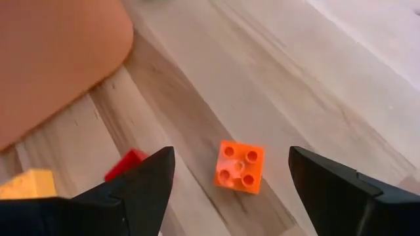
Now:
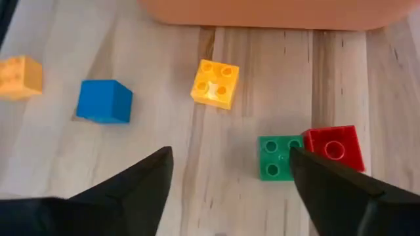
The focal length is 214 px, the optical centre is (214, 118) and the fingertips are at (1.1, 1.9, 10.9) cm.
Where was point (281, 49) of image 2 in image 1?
[74, 124]
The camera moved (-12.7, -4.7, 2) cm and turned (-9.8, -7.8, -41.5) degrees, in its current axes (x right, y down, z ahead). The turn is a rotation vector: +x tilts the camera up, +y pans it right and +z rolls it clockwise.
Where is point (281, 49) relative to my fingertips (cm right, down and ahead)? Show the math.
Same point in image 1: (74, 124)
Lens distortion: small
With the camera's turn undone = (74, 124) rotated by (9.8, 7.8, 41.5) degrees = (147, 8)
Disparity in x = 147 − 281 = -134 px
Pixels from centre = 147 − 214 = -67 px
Depth = (focal length × move right − pixels from centre × move ahead) / disparity = (214 × (-12.7) − (-67) × 2) / (-134) = (-2717.8 − (-134)) / (-134) = -2583.8 / (-134) = 19.3 cm
Right of the camera ≈ 6.2 cm
Down from the camera ≈ -6.3 cm
From the fingertips = (right, down, depth) − fingertips = (6.2, -6.3, 19.3) − (1.1, 1.9, 10.9) = (5.1, -8.2, 8.4) cm
Between the fingers? no
